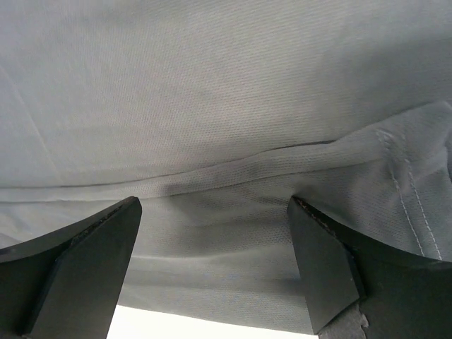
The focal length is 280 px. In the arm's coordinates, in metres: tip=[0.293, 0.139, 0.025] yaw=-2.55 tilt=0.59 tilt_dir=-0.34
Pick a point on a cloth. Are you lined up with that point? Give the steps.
Cloth: at (226, 170)
Spot straight below the gripper: (223, 193)
Gap right in the image ≈ 0.001 m
Gap up in the image ≈ 0.015 m
Image right, in the arm's axes = (cos(yaw), sin(yaw)) = (cos(-2.55), sin(-2.55)) = (-0.830, -0.558)
Image up, in the arm's axes = (-sin(yaw), cos(yaw)) = (0.558, -0.830)
Move = gap right * image right + gap up * image up = 0.001 * (-0.830, -0.558) + 0.015 * (0.558, -0.830) = (0.008, -0.013) m
Target = tip + move = (0.293, 0.139) + (0.008, -0.013) = (0.301, 0.126) m
Length of the move = sqrt(0.008^2 + (-0.013)^2) = 0.015 m
Lined up (within 0.02 m)? 0.015 < 0.02, so yes
